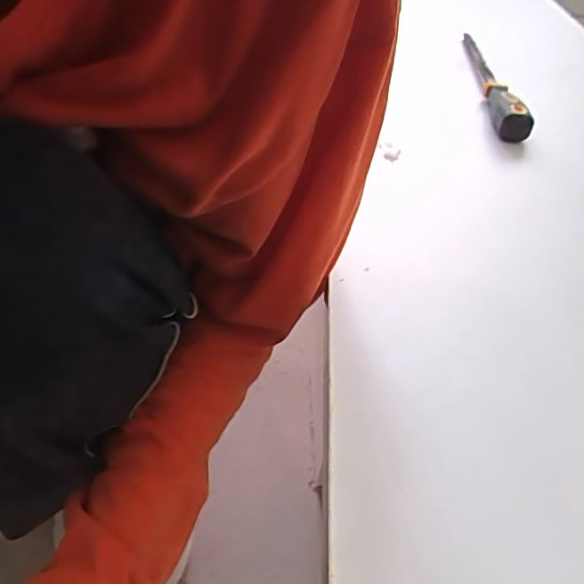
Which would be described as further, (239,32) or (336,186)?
(336,186)

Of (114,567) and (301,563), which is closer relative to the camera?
(114,567)

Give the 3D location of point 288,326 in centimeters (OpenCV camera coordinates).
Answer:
(-0.2, 2.1, 32.3)

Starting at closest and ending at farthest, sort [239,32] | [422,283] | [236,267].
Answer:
[239,32], [236,267], [422,283]

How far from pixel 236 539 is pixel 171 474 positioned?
0.815 feet

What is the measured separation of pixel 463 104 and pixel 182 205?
1044 millimetres

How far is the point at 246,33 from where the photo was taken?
0.21 meters

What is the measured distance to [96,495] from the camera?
293 mm

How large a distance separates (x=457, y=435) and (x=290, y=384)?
1.404ft

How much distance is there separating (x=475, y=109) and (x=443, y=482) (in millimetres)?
751

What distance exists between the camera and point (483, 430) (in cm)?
90.8

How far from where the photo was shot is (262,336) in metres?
0.33

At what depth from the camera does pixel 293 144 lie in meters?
0.24

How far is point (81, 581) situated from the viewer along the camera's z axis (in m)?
0.25

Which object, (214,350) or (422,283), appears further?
(422,283)

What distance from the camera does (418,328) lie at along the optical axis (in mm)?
1083

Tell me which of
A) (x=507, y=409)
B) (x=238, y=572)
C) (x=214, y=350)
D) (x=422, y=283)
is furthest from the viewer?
(x=422, y=283)

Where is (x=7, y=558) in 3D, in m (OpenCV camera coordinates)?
(-0.249, 0.234, 0.469)

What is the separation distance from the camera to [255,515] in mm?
525

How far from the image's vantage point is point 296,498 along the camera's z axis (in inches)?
21.25

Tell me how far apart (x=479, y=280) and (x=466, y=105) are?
15.26 inches

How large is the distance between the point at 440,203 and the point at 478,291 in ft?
0.81

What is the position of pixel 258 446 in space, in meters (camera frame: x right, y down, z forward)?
(-0.036, 0.167, 0.579)
